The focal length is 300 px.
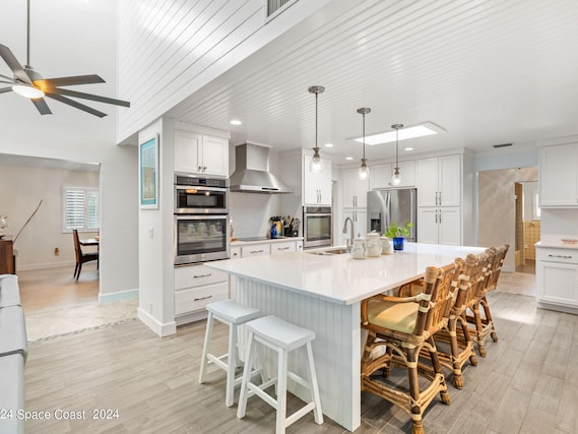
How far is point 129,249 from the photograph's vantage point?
197 inches

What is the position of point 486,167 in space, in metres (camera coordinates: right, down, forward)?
(3.52, -0.89, 5.23)

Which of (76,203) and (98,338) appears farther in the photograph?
(76,203)

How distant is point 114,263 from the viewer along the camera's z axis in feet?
15.9

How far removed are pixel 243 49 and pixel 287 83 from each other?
549 mm

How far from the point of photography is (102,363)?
2.82 meters

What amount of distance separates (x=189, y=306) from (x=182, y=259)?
0.58 meters

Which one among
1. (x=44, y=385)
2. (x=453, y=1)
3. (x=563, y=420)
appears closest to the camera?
(x=453, y=1)

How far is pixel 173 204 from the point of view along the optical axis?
3.57 metres

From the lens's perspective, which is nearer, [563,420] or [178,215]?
[563,420]

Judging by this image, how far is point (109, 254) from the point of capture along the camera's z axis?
15.8 feet

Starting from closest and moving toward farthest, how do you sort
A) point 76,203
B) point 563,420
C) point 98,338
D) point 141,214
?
point 563,420 < point 98,338 < point 141,214 < point 76,203

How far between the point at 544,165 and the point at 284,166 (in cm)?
400

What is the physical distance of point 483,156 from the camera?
5.27 meters

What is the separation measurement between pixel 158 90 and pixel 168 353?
2775 millimetres

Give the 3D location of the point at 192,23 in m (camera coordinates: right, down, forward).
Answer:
(-0.85, -1.71, 2.70)

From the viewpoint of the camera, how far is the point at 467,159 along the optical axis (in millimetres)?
5059

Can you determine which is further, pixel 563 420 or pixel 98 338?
pixel 98 338

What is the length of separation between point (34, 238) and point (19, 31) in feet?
16.8

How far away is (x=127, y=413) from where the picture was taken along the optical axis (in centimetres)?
212

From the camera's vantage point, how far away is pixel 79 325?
3.76 meters

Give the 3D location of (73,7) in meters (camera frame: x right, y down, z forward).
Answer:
(-2.95, -2.87, 4.25)

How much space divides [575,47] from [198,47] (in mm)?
2808
